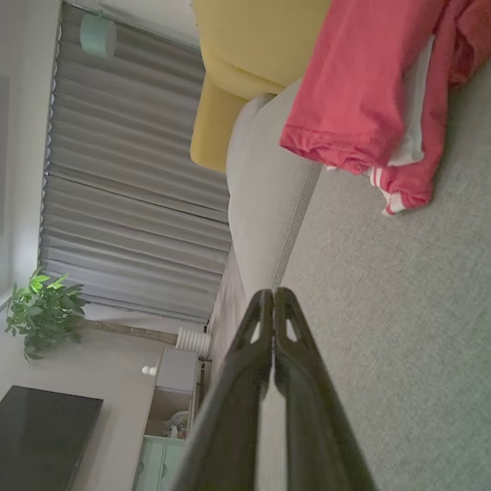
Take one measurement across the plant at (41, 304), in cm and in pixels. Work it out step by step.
True size ≈ 65.8 cm
Edge pixels: (30, 279), (58, 341)
Size in pixels = sqrt((58 - 30)^2 + (341 - 279)^2) = 68 px
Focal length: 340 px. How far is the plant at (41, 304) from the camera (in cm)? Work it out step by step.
Depth = focal length * true size / size in pixels = 340 * 65.8 / 68 = 329.0 cm
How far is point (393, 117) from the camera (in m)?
0.18
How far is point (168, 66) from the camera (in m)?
3.12
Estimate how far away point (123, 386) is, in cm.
305.5
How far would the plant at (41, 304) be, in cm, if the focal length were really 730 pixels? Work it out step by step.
Depth = focal length * true size / size in pixels = 730 * 65.8 / 68 = 706.4 cm
